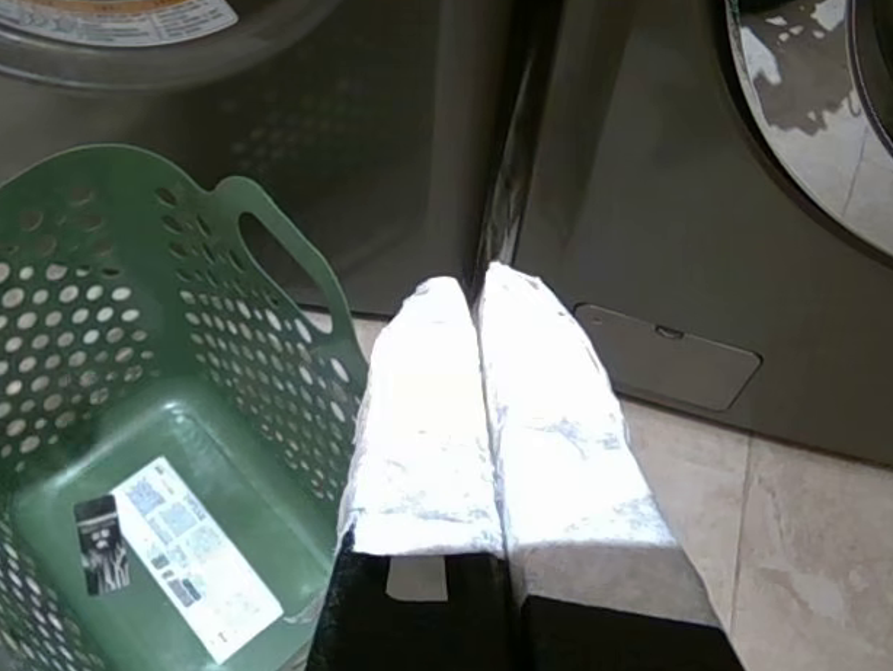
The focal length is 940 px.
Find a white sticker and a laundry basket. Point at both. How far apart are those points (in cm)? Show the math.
White sticker: at (208, 581), depth ≈ 84.0 cm
Laundry basket: at (85, 392), depth ≈ 86.1 cm
Gap in the image plane ≈ 20.6 cm
Depth gap = 86.1 − 84.0 = 2.1 cm
Straight-line distance = √(gap in the image plane² + depth gap²) = √(20.6² + 2.1²) = 20.7 cm
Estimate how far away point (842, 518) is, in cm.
89.7
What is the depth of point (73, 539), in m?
0.86
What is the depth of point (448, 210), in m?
0.81
